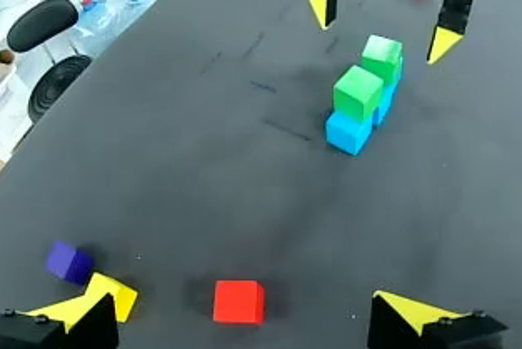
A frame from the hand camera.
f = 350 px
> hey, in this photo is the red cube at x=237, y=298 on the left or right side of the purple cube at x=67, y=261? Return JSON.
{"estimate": "right"}
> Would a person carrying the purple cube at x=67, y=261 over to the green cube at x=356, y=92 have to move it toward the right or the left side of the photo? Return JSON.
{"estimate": "right"}
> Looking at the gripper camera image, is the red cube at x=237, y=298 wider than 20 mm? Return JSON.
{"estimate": true}
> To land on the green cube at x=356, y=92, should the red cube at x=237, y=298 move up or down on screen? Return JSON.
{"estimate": "up"}
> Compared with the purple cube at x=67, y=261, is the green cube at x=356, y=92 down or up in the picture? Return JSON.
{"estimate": "up"}
